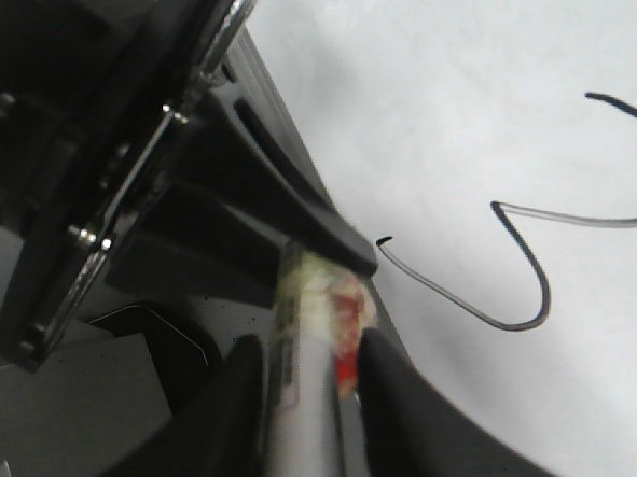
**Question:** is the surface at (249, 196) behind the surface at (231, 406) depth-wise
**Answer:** Yes

